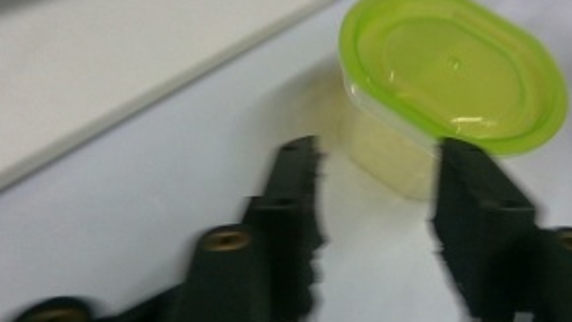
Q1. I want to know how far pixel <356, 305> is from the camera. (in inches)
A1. 6.8 inches.

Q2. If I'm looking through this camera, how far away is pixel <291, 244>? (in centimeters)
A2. 7.7 centimeters.

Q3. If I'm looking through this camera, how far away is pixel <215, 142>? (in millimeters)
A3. 213 millimeters.

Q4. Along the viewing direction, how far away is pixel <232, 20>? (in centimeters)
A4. 25.2 centimeters.

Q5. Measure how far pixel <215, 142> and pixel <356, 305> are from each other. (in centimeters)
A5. 10.1 centimeters.

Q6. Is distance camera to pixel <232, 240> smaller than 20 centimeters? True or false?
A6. True.

